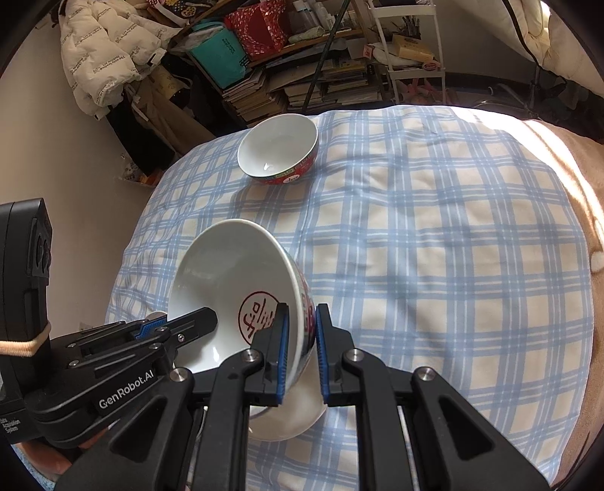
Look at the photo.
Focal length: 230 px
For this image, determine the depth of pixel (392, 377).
~7 cm
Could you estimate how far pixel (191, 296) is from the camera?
~15 cm
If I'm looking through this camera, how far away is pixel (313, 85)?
~72 cm
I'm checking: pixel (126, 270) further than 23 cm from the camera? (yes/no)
Yes
